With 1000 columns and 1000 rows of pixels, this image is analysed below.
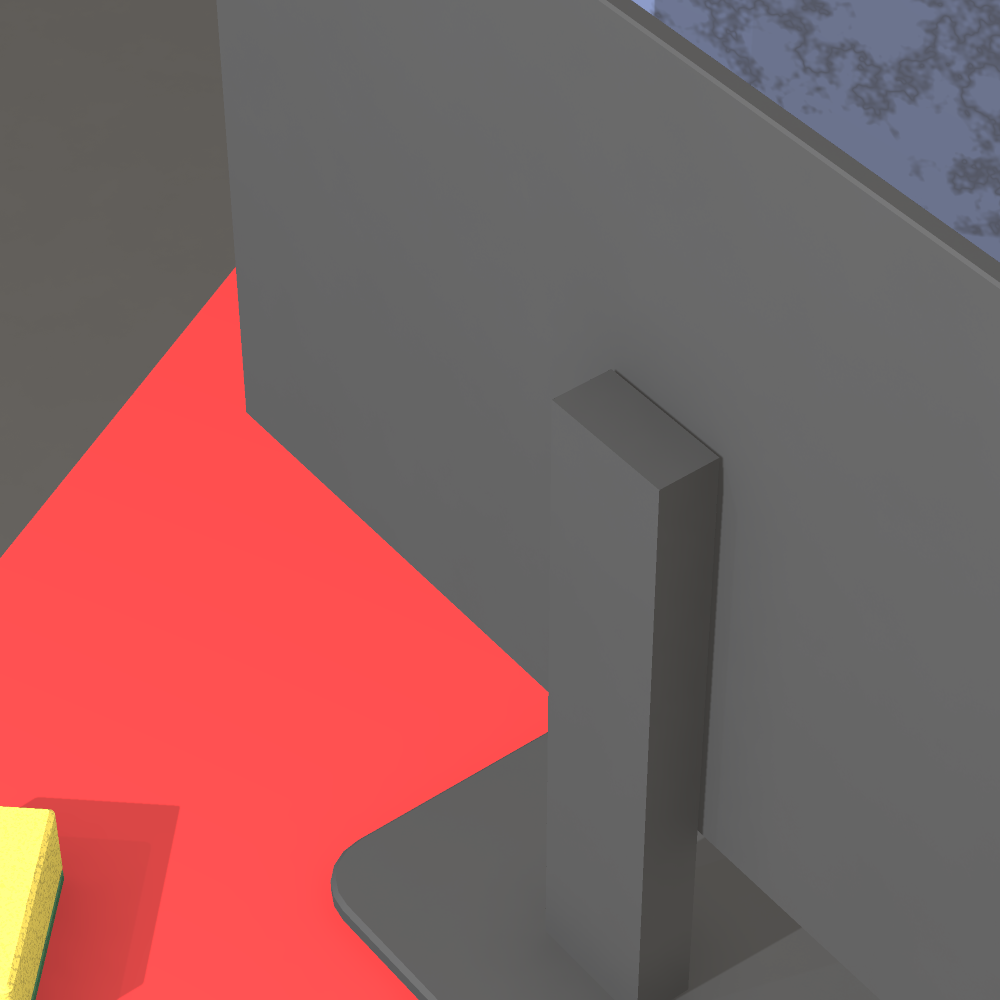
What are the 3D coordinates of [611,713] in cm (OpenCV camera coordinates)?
(3.8, 7.4, 113.6)

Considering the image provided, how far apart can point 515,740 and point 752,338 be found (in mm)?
372

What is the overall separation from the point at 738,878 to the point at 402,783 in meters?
0.145

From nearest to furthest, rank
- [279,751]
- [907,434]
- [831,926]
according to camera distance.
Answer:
1. [907,434]
2. [831,926]
3. [279,751]

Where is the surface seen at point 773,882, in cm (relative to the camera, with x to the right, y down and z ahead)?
(9.6, 13.4, 115.0)

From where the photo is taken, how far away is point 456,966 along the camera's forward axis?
1.246 meters

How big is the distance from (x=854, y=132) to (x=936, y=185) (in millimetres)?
41

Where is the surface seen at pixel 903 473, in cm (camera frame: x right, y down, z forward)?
(11.9, -0.8, 97.5)

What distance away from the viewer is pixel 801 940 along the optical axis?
125.5cm

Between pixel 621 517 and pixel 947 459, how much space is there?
0.149 m

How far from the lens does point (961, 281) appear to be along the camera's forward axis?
91.1 cm

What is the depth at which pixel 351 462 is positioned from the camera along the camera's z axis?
50.57 inches

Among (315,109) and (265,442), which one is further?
(265,442)

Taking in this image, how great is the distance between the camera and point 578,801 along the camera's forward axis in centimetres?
118.7

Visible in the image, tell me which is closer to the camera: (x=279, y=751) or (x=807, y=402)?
(x=807, y=402)

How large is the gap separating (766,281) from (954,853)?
7.72 inches

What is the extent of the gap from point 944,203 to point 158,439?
1.198 ft

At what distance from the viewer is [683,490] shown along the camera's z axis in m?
1.052

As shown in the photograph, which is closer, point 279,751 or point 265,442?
point 279,751

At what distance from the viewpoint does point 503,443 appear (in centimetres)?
117.4

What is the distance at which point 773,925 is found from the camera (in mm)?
1261

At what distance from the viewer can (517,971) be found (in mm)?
1244

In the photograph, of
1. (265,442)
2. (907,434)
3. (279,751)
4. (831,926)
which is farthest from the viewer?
(265,442)
